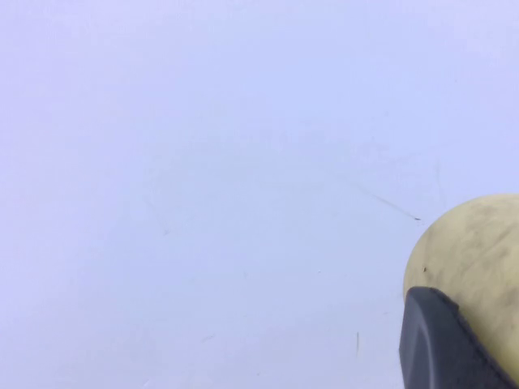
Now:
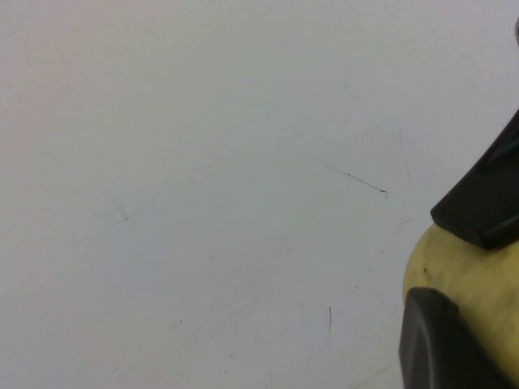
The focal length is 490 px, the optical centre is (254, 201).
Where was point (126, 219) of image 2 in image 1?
[164, 234]
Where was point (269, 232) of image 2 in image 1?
[301, 255]
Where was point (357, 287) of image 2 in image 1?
[385, 315]
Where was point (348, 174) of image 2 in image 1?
[382, 202]
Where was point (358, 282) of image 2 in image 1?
[386, 310]
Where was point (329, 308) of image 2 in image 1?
[357, 334]
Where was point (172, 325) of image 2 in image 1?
[202, 341]
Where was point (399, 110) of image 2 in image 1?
[436, 141]
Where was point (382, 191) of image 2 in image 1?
[415, 220]
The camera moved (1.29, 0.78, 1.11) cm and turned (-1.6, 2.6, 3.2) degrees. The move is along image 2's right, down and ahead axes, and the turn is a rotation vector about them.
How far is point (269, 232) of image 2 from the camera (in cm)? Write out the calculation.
Match in image 1: (301, 255)
Lens distortion: small
Without the rotation = (301, 255) rotated by (1.6, -2.6, -3.2) degrees = (281, 239)
Shift in x = 281 - 269 = 12 px
Pixels from centre = 281 - 254 = 27 px
Depth = (focal length * move right - pixels from centre * move ahead) / shift = (490 * 1.29 - 27 * 1.11) / 12 = (632.1 - 29.97) / 12 = 602.13 / 12 = 50.2 cm
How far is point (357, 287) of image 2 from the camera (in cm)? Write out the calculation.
Match in image 1: (385, 315)
Lens distortion: small
Without the rotation = (385, 315) rotated by (1.6, -2.6, -3.2) degrees = (366, 293)
Shift in x = 366 - 357 = 9 px, too small to triangulate
Depth by eye: about 55.2 cm
